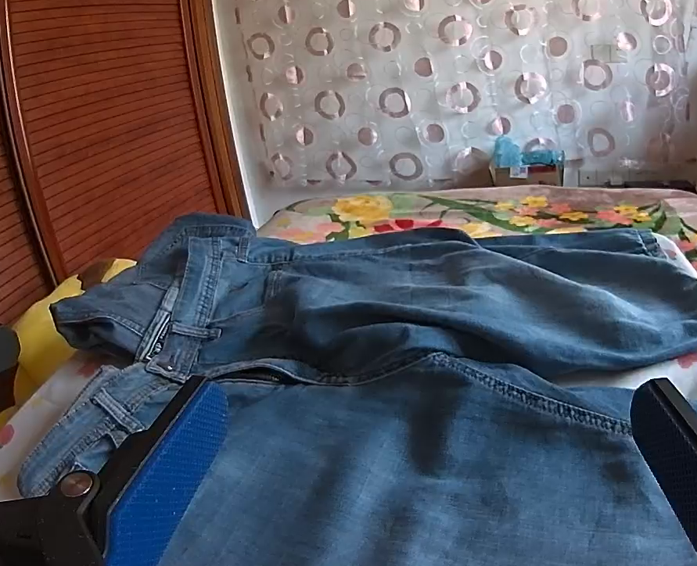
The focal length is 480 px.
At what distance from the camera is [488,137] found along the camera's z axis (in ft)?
7.00

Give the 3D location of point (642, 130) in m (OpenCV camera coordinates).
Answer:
(1.266, -0.663, 1.837)

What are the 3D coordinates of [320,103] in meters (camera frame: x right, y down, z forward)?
(-0.153, -0.860, 2.318)

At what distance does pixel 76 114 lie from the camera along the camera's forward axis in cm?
102.5

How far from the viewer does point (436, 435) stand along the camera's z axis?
257 mm

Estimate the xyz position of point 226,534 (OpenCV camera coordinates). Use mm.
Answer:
(-63, 121, 216)

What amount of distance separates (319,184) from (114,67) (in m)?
1.45

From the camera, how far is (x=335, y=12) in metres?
2.11

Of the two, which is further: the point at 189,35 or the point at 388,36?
the point at 388,36

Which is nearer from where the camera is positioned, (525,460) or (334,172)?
(525,460)

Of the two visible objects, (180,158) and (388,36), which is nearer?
(180,158)

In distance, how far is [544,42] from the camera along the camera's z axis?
1.87m

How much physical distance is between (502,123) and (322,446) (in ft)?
6.92

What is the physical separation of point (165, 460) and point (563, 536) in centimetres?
17.5

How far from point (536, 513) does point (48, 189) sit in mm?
1116

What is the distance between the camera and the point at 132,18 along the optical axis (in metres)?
1.15

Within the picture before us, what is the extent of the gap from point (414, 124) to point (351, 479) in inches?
85.12

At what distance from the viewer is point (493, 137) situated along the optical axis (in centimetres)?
212.7

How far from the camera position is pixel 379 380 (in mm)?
304

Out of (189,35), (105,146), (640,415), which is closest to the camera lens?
(640,415)

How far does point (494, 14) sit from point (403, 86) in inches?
21.00

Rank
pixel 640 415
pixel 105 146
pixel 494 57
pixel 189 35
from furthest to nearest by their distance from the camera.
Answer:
1. pixel 494 57
2. pixel 189 35
3. pixel 105 146
4. pixel 640 415

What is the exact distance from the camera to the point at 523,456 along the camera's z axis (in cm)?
23.2
